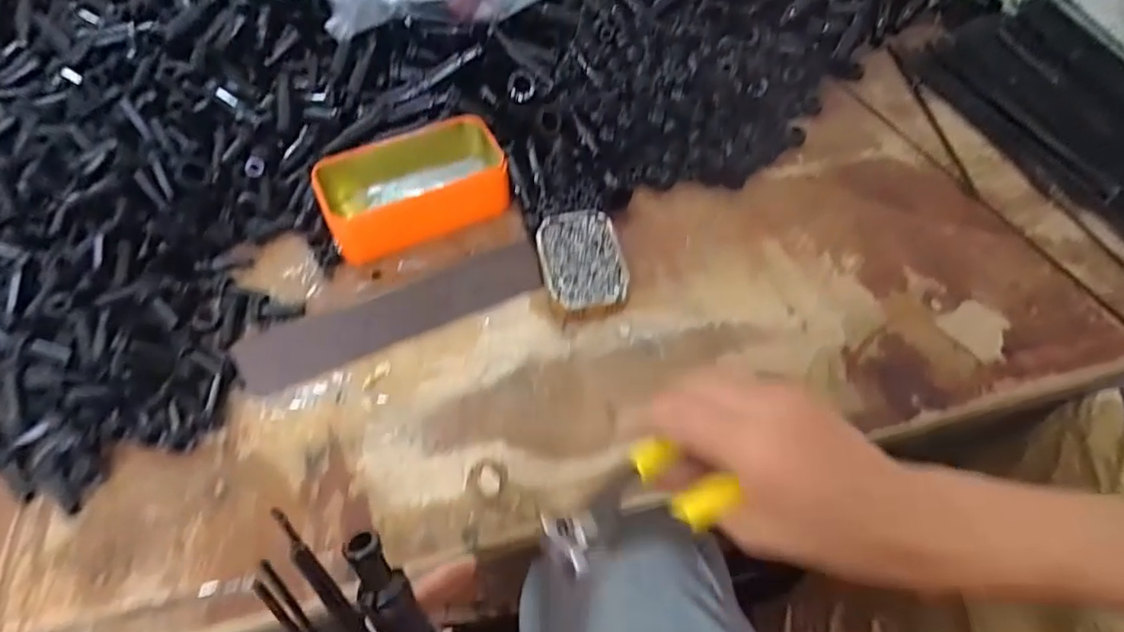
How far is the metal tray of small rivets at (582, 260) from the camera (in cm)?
46.2
